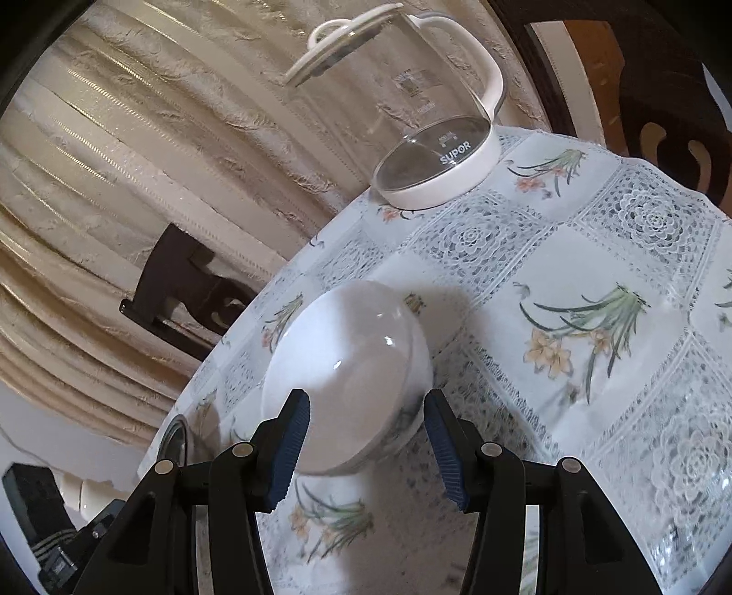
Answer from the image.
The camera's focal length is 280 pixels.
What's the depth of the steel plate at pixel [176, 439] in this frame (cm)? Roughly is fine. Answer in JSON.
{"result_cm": 29}

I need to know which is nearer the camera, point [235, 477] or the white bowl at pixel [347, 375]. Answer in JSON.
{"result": "point [235, 477]"}

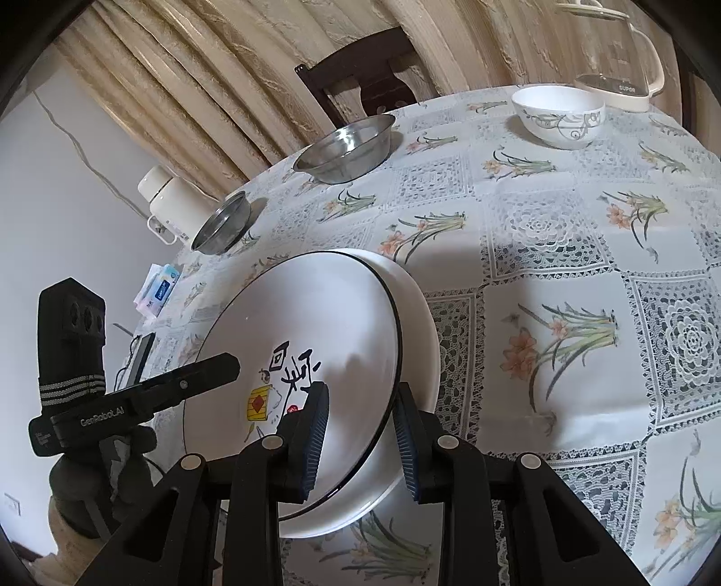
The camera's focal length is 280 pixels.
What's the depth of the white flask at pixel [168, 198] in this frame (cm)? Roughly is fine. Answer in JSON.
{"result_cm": 50}

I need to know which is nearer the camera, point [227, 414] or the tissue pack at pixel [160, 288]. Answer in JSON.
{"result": "point [227, 414]"}

